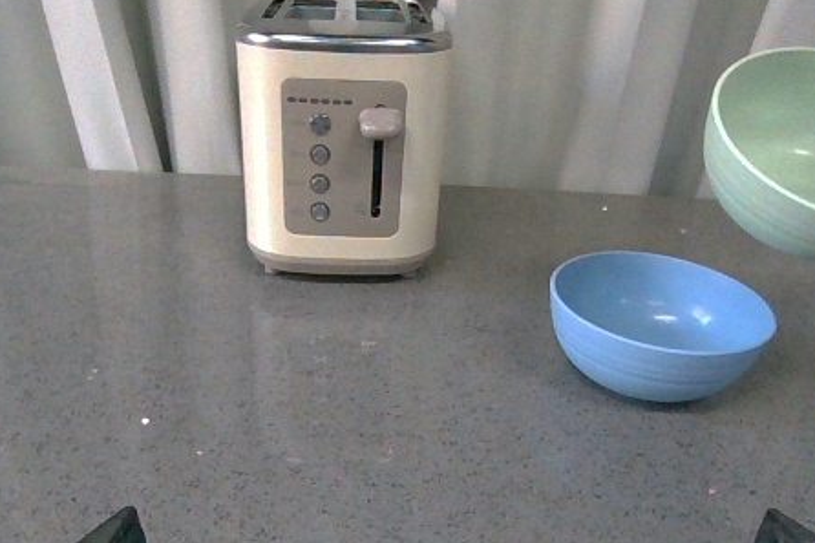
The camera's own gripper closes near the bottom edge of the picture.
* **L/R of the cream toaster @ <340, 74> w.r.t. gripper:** left
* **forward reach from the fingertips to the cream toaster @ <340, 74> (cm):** 44.4
